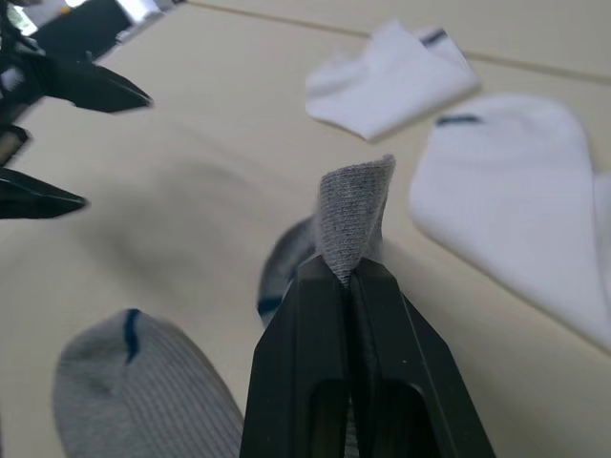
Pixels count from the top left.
- Which is further into the scene, pixel (136, 292) or pixel (434, 210)? Reply in plain English.
- Given pixel (136, 292) and pixel (434, 210), the farther one from the lens is pixel (136, 292).
- Which is further off, pixel (422, 94) or pixel (232, 405)? Reply in plain English.
- Of the two, pixel (422, 94) and pixel (232, 405), the farther is pixel (422, 94).
- Tell me how far it is between pixel (434, 210) and pixel (232, 405). Report lengths in centimeters. Reply in plain English.
- The estimated distance from pixel (232, 405) to pixel (434, 210) is 13.9 cm.
- What's the depth to pixel (516, 156) in centimeters? Reply in plain English.
- The range from the camera to pixel (516, 156) is 19.6 cm.
- Compute the depth of pixel (67, 443) in camera coordinates. Report lengths in centimeters. Reply in plain English.
- The estimated depth of pixel (67, 443) from the camera is 19.0 cm.
- Along the viewing direction, how far away is pixel (10, 127) in centimeters? Reply in plain English.
- From the lens, pixel (10, 127) is about 21.2 cm away.
- how far away is pixel (10, 127) from pixel (67, 443)
Report lengths in centimeters. Reply in plain English.
- distance from pixel (67, 443) to pixel (10, 127) is roughly 17.7 cm
